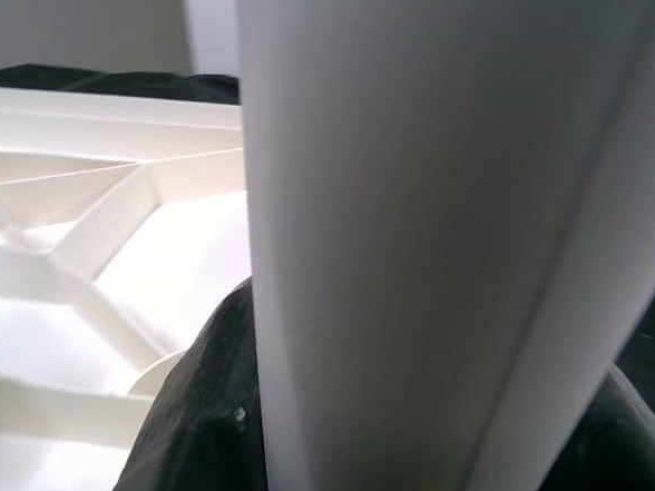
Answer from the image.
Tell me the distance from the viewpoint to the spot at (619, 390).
approx. 6 cm

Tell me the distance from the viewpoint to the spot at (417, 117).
approx. 4 cm

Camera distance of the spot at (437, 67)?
approx. 4 cm

